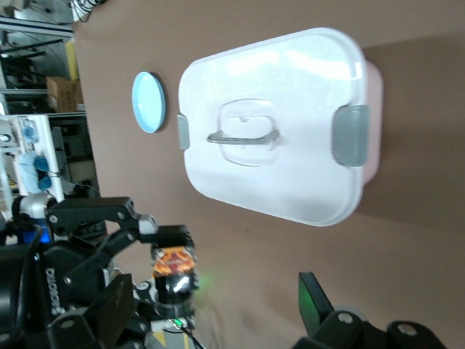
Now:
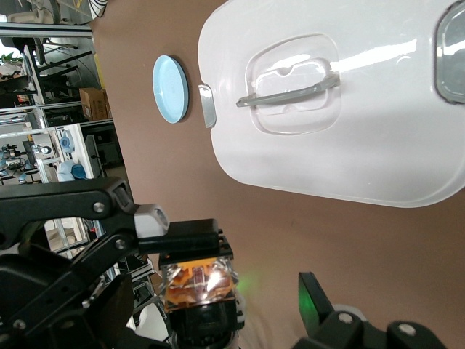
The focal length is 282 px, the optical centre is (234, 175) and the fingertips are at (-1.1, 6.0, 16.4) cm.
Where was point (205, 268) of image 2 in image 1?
[178, 252]
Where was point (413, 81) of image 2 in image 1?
[320, 146]
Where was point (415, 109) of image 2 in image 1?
[321, 164]
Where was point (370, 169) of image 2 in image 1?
[296, 198]
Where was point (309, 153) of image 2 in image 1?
[257, 181]
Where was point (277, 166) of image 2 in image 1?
[233, 187]
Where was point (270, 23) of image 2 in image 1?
[236, 83]
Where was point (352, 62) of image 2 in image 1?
[287, 126]
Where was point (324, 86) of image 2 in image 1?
[269, 139]
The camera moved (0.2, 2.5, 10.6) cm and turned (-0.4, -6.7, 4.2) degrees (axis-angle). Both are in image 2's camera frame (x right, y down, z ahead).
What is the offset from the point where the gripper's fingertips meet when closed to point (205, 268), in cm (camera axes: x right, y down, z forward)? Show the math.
Match in image 1: (178, 252)
Lens distortion: small, but there's too little parallax to triangulate reliably
Estimated depth ≈ 13.3 cm
Right of the camera = (x - centre x) * depth / focal length = (205 - 234) * 13.3 / 282 = -1.4 cm
Down from the camera = (y - centre y) * depth / focal length = (268 - 175) * 13.3 / 282 = 4.4 cm
From the fingertips = (right, down, depth) - fingertips = (-1.4, 4.4, 13.3) - (-1.1, 6.0, 16.4) = (-0.3, -1.6, -3.1) cm
Would the fingertips close on that exact spot? no
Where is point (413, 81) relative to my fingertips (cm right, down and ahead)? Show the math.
Match in image 1: (320, 146)
Lens distortion: small
Corrected for the turn = (320, 146) rotated by (0.4, 6.7, -4.2) degrees = (355, 135)
Disparity in x = 355 - 413 = -58 px
Pixels from centre = 355 - 234 = 121 px
Depth = (focal length * move right - pixels from centre * move ahead) / disparity = (282 * 0.2 - 121 * 10.6) / (-58) = (56.4 - 1282.6) / (-58) = -1226.2 / (-58) = 21.1 cm
Right of the camera ≈ 13.6 cm
Down from the camera ≈ -7.1 cm
From the fingertips = (right, down, depth) - fingertips = (13.6, -7.1, 21.1) - (-1.1, 6.0, 16.4) = (14.7, -13.1, 4.7) cm
Would the fingertips close on that exact spot? no
